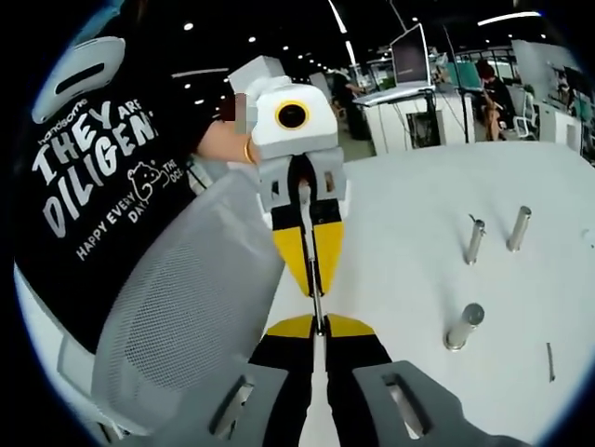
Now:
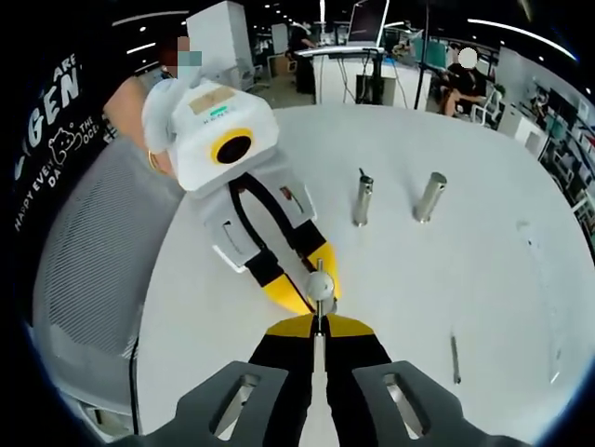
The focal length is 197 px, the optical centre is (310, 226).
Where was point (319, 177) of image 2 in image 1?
[426, 225]
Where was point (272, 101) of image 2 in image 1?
hidden
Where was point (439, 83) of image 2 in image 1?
[478, 103]
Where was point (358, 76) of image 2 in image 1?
[408, 115]
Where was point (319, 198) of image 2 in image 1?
[433, 245]
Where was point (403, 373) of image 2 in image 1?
on the gripper
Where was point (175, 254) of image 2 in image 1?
[294, 308]
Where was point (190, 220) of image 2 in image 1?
hidden
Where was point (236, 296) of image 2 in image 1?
hidden
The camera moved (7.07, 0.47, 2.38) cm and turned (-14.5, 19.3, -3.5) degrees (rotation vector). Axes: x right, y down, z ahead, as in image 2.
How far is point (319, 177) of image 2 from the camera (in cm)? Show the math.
Same point in image 1: (426, 225)
Lens distortion: too large to triangulate
Depth by eye ≈ 27.5 cm
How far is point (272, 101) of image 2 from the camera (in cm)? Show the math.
Same point in image 1: hidden, so can't triangulate
Depth by eye ≈ 258.0 cm
